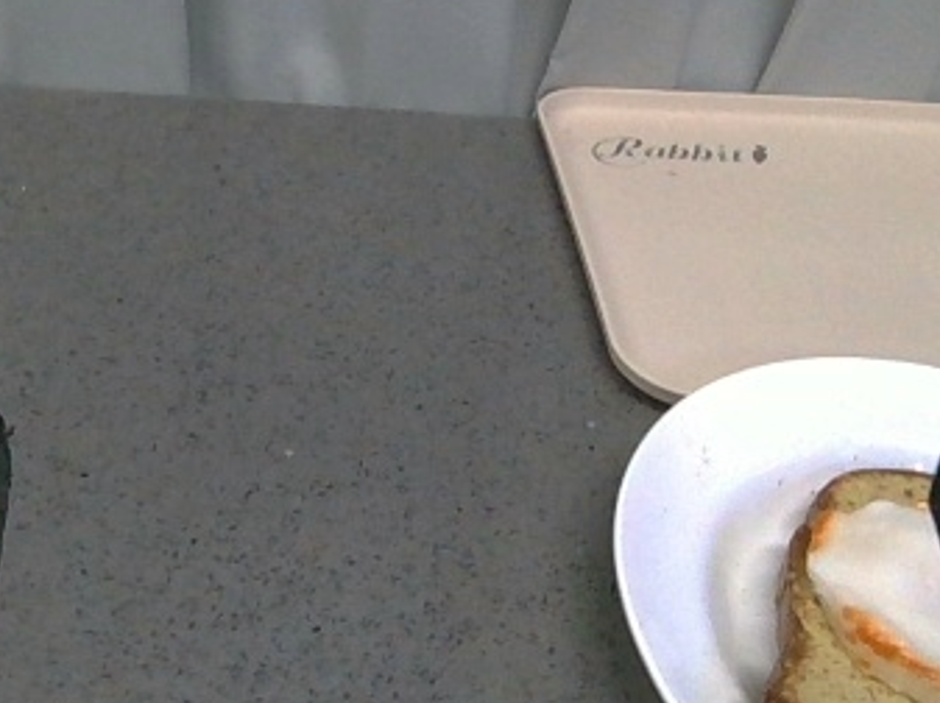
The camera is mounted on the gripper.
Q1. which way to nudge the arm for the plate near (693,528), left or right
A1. Right

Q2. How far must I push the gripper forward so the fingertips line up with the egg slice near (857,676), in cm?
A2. 12.5 centimeters

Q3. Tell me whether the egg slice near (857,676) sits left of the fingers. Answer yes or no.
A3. No

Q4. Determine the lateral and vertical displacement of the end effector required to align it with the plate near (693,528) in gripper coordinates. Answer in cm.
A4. 10.1 centimeters right and 19.8 centimeters down

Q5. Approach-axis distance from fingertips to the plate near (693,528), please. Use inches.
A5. 7.6 inches

